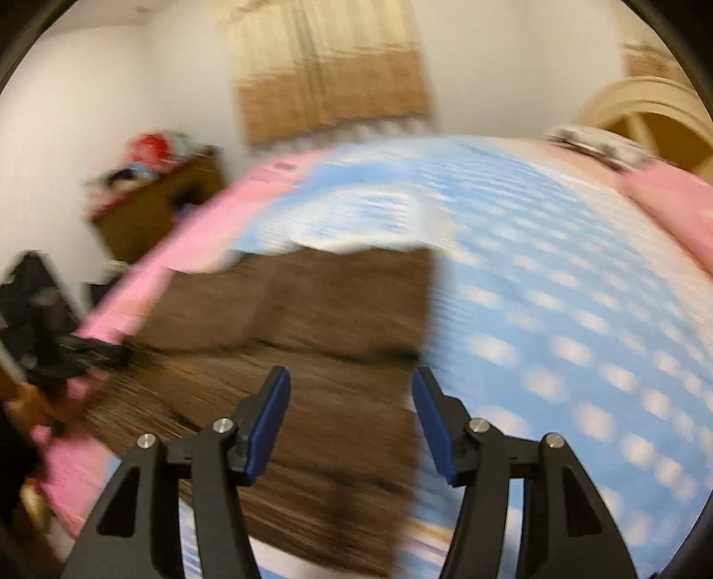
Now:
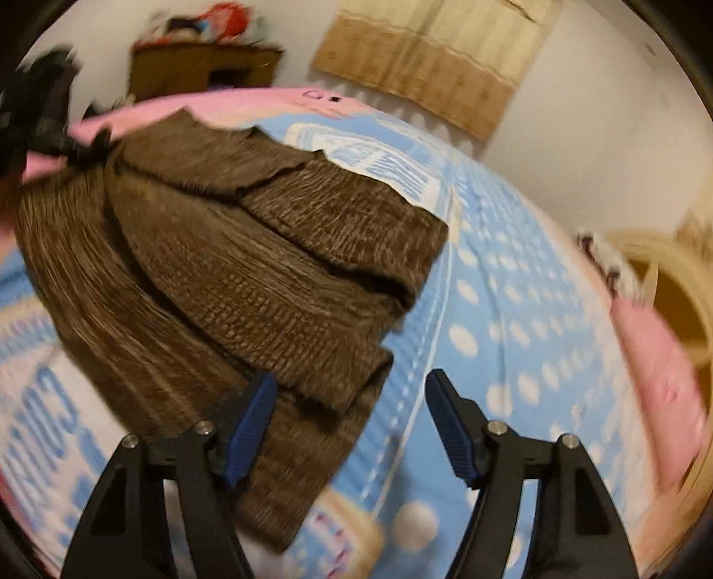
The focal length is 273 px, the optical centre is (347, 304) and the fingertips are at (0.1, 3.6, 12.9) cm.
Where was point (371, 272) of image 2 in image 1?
[390, 348]
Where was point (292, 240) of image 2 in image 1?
[319, 354]
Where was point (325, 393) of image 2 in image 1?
[372, 465]
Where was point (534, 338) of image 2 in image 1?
[564, 293]
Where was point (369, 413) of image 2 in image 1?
[416, 462]
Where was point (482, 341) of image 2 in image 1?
[519, 342]
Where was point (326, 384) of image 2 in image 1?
[370, 458]
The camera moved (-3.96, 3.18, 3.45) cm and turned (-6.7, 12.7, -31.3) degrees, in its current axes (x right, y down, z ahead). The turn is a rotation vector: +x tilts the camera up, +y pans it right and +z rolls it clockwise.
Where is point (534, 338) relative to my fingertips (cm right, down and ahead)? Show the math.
In image 1: (564, 293)
Lens distortion: too large to triangulate
Depth ~ 23.5 cm
Right of the camera ~ 19.6 cm
Down from the camera ~ 3.5 cm
Offset = (right, down, depth) - fingertips = (19.6, 3.5, 23.5) - (0.1, 3.6, 12.9) = (19.5, -0.1, 10.6) cm
Would closing now pinch that exact spot? no
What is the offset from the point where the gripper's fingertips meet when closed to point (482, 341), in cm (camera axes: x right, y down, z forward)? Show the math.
In image 1: (519, 342)
Lens distortion: large, but it mostly cancels out here
Corrected for the turn = (519, 342) rotated by (6.7, -12.7, 31.3) degrees = (413, 368)
Shift in x = 413 - 482 = -69 px
Pixels from centre = 413 - 347 = 66 px
Depth = (focal length * move right - pixels from centre * move ahead) / shift = (273 * (-3.96) - 66 * 3.45) / (-69) = (-1081.08 - 227.7) / (-69) = -1308.78 / (-69) = 19.0 cm
Right of the camera ~ 10.4 cm
Down from the camera ~ 2.8 cm
Offset = (right, down, depth) - fingertips = (10.4, 2.8, 19.0) - (0.1, 3.6, 12.9) = (10.3, -0.8, 6.1) cm
Would closing now pinch that exact spot? no
